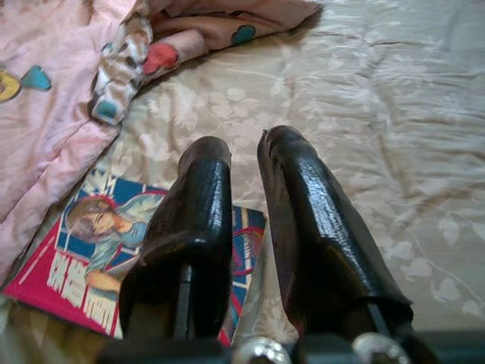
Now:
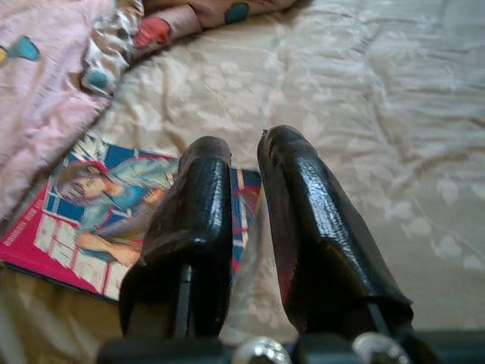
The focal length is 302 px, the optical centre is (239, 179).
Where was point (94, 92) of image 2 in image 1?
[103, 122]
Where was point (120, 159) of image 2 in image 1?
[129, 195]
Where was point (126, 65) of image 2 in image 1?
[134, 93]
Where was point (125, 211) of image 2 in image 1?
[133, 249]
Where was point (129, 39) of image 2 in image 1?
[137, 66]
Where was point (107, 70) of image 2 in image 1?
[115, 99]
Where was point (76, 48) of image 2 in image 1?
[85, 77]
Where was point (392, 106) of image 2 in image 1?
[396, 137]
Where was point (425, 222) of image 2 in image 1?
[425, 263]
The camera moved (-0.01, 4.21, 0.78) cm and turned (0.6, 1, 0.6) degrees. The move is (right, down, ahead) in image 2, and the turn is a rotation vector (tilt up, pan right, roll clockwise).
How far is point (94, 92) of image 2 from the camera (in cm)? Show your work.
Same point in image 1: (103, 122)
Lens distortion: small
With the camera's turn undone = (103, 122) rotated by (-0.6, -1, -0.6) degrees = (96, 126)
Parallax in y = 126 - 92 = 34 px
Pixels from centre = 126 - 179 = -53 px
Depth = (focal length * move down - pixels from centre * move ahead) / parallax = (302 * 4.21 - (-53) * 0.78) / 34 = (1271.42 - (-41.34)) / 34 = 1312.76 / 34 = 38.6 cm
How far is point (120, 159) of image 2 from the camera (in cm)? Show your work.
Same point in image 1: (129, 195)
Lens distortion: small
With the camera's turn undone = (129, 195) rotated by (-0.6, -1, -0.6) degrees = (123, 199)
Parallax in y = 199 - 159 = 40 px
Pixels from centre = 199 - 179 = 20 px
Depth = (focal length * move down - pixels from centre * move ahead) / parallax = (302 * 4.21 - 20 * 0.78) / 40 = (1271.42 - 15.6) / 40 = 1255.82 / 40 = 31.4 cm
